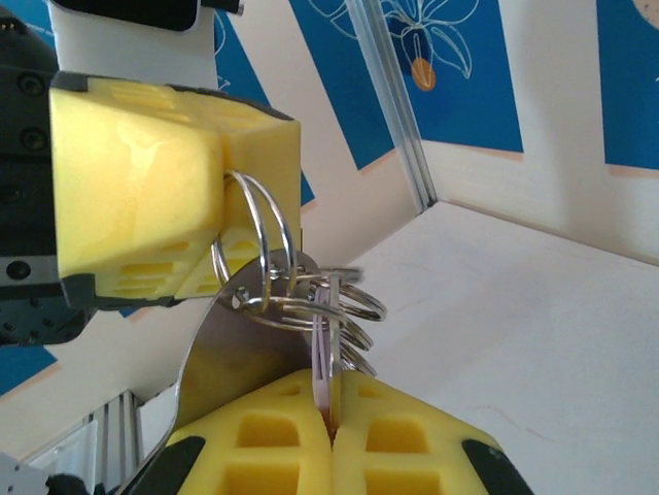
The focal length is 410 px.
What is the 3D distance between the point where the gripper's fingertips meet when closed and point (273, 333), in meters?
0.03

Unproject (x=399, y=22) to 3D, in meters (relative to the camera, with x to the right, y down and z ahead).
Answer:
(0.124, -0.389, 0.694)

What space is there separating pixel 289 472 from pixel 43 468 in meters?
0.83

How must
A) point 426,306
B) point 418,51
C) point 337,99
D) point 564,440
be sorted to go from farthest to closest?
1. point 337,99
2. point 418,51
3. point 426,306
4. point 564,440

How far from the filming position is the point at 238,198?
67mm

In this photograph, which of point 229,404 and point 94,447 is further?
point 94,447

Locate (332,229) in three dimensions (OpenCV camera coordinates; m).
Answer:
(0.010, -0.037, 0.843)

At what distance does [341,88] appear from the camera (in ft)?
2.50

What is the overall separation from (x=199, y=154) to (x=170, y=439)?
0.147ft

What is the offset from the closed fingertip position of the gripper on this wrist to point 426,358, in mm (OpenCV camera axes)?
(133, 116, 451)

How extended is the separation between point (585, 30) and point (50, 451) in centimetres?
99.5

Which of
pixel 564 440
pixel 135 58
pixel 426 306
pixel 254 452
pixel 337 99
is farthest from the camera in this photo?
pixel 337 99

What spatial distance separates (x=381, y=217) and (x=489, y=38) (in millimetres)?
415

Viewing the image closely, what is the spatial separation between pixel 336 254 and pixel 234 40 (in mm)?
444

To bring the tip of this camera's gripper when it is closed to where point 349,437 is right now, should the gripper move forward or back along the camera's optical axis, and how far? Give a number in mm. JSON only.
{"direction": "back", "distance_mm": 30}

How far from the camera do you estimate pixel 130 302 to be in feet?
0.34

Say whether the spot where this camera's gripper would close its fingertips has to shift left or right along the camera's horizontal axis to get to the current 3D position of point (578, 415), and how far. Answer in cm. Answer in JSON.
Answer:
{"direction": "right", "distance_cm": 25.5}

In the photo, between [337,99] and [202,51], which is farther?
[337,99]

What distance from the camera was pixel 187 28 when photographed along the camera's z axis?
13.0 cm

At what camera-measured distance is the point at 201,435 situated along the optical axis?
0.06m

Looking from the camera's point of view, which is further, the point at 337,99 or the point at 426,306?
the point at 337,99

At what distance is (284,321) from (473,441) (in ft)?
0.12

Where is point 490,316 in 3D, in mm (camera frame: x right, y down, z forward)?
(227, 95, 560)

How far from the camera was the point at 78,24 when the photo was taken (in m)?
0.12

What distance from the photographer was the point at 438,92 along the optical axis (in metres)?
0.71

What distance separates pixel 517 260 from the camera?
2.064ft

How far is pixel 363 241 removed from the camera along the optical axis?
89.0 cm
